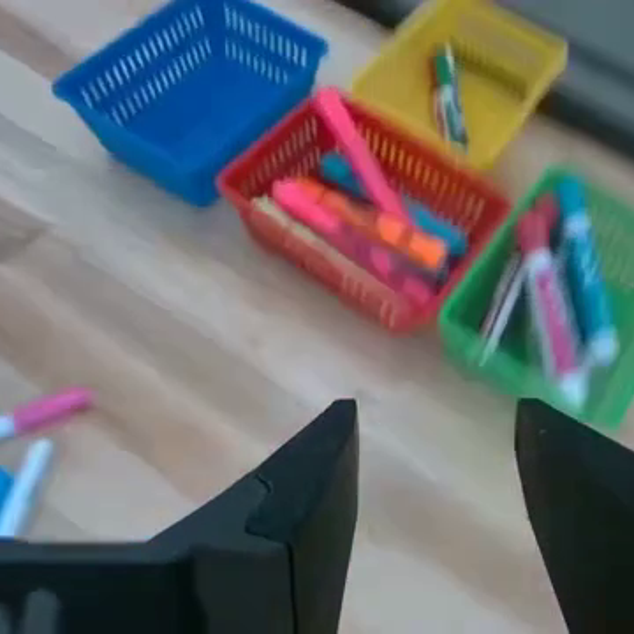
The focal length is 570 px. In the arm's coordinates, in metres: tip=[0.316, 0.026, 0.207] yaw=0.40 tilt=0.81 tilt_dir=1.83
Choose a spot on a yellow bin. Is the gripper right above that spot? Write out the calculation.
Yellow bin: pixel (511, 55)
Where the gripper would land: (341, 527)
Gap right in the image ≈ 0.124 m
Gap up in the image ≈ 0.359 m
Image right, in the arm's axes = (cos(yaw), sin(yaw)) = (cos(0.40), sin(0.40)) = (0.921, 0.389)
Image up, in the arm's axes = (-sin(yaw), cos(yaw)) = (-0.389, 0.921)
Move = gap right × image right + gap up × image up = 0.124 × (0.921, 0.389) + 0.359 × (-0.389, 0.921) = (-0.025, 0.379) m
Target = tip + move = (0.316, 0.026) + (-0.025, 0.379) = (0.291, 0.405) m
Length of the move = √((-0.025)² + 0.379²) = 0.380 m
Lined up (within 0.02 m)? 0.380 ≥ 0.02, so no
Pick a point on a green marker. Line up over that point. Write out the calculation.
Green marker: pixel (448, 108)
Where the gripper would land: (341, 527)
Gap right in the image ≈ 0.073 m
Gap up in the image ≈ 0.308 m
Image right, in the arm's axes = (cos(yaw), sin(yaw)) = (cos(0.40), sin(0.40)) = (0.921, 0.389)
Image up, in the arm's axes = (-sin(yaw), cos(yaw)) = (-0.389, 0.921)
Move = gap right × image right + gap up × image up = 0.073 × (0.921, 0.389) + 0.308 × (-0.389, 0.921) = (-0.053, 0.312) m
Target = tip + move = (0.316, 0.026) + (-0.053, 0.312) = (0.263, 0.338) m
Length of the move = √((-0.053)² + 0.312²) = 0.316 m
Lined up before moving (within 0.02 m)? 0.316 ≥ 0.02, so no
